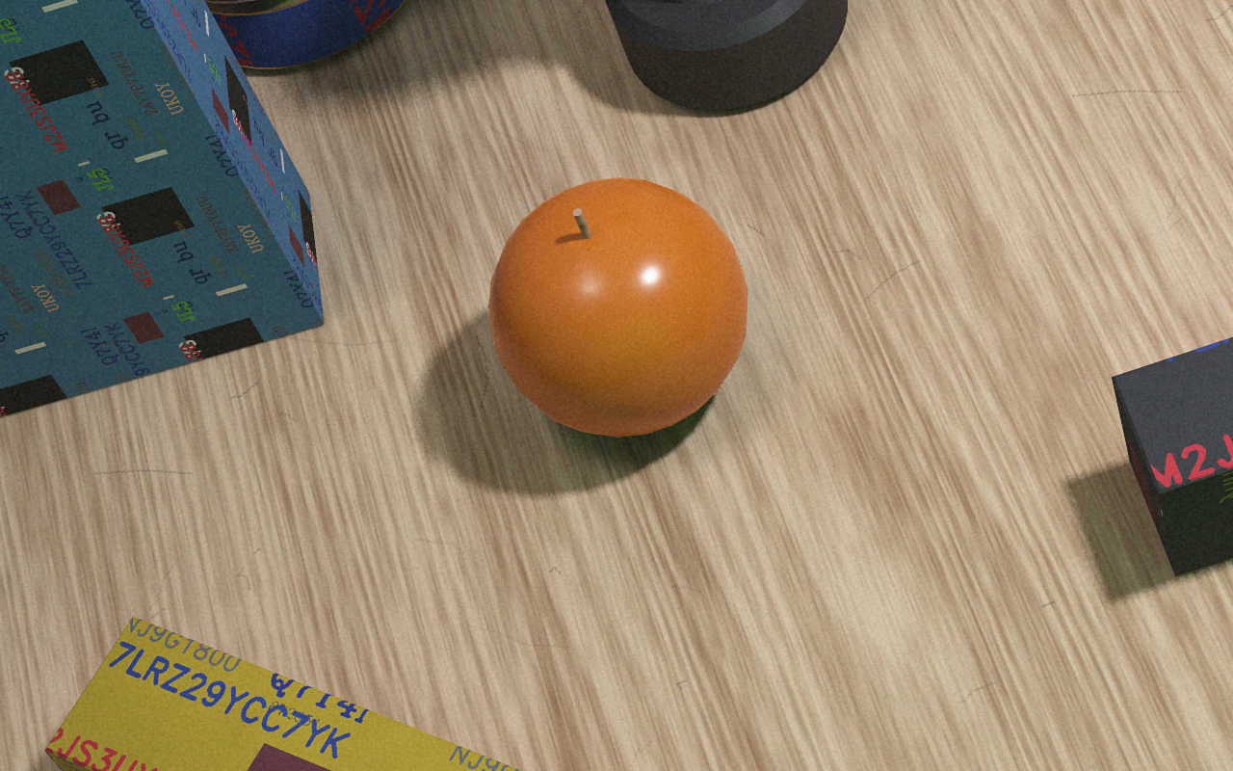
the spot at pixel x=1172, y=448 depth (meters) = 0.746
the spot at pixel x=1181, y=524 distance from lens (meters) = 0.754
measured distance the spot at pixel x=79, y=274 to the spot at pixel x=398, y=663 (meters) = 0.149
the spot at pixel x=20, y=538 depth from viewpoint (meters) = 0.879
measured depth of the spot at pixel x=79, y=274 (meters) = 0.860
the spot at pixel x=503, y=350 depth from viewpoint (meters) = 0.816
